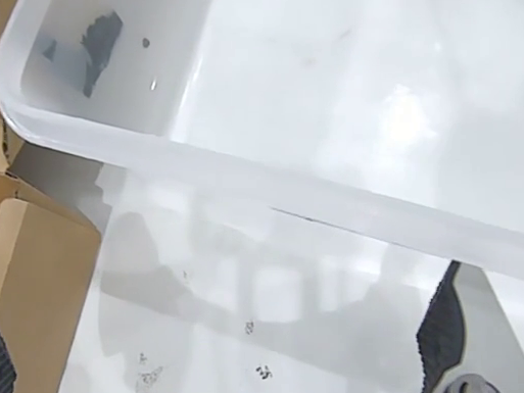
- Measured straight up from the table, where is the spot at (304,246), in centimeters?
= 0.0
